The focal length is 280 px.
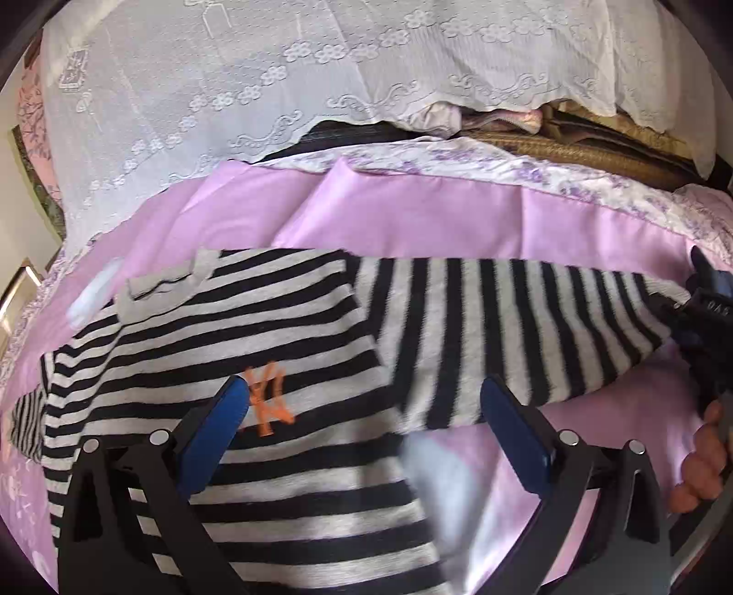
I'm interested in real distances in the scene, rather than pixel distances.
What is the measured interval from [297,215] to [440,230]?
0.502 feet

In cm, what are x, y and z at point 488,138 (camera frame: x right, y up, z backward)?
(21.3, 27.8, -39.3)

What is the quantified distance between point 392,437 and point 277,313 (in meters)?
0.130

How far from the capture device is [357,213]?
30.1 centimetres

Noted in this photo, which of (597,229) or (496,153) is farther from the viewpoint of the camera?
(496,153)

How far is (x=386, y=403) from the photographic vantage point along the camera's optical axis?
0.153 m

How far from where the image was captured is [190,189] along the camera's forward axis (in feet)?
1.386

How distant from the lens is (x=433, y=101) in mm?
384

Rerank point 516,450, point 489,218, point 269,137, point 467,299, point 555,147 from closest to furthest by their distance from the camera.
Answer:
1. point 516,450
2. point 467,299
3. point 489,218
4. point 555,147
5. point 269,137

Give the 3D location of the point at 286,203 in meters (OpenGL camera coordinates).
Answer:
(-0.102, 0.127, -0.345)

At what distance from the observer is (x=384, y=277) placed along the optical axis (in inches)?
9.32

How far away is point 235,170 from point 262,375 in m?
0.393

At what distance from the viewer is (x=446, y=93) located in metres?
0.365

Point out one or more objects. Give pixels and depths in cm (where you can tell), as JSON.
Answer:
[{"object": "black-and-grey striped sweater", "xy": [275, 330], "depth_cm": 20.2}, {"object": "white lace cloth", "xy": [229, 92]}, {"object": "woven mat", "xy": [573, 142], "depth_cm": 34.7}, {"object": "pink sheet", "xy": [412, 215], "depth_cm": 28.1}]

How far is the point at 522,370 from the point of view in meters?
0.157

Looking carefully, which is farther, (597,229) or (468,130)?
(468,130)

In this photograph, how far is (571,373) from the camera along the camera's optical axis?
146mm

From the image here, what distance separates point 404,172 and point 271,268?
203 millimetres
